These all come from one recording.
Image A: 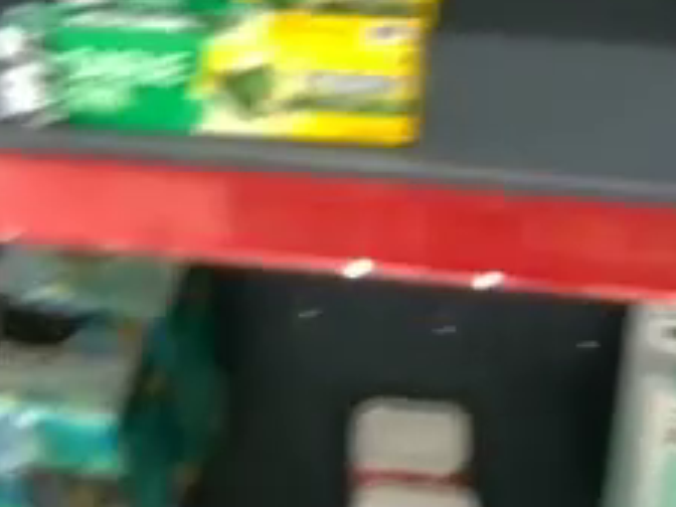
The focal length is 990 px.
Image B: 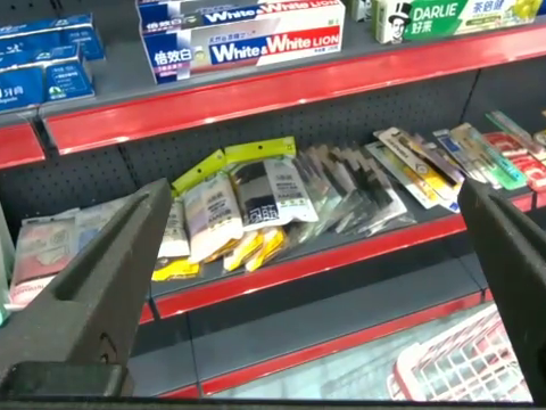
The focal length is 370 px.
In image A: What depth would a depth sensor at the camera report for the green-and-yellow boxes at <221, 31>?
~42.2 centimetres
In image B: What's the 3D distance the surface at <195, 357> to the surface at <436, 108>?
~90.9 centimetres
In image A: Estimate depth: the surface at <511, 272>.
~41.9 centimetres
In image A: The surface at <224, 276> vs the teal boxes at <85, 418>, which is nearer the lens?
the teal boxes at <85, 418>
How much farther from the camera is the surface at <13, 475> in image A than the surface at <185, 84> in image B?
19.7 centimetres
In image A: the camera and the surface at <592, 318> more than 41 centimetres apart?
yes
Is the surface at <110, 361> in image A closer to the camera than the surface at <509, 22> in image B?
no
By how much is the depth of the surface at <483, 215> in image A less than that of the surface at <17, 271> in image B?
31.7 centimetres
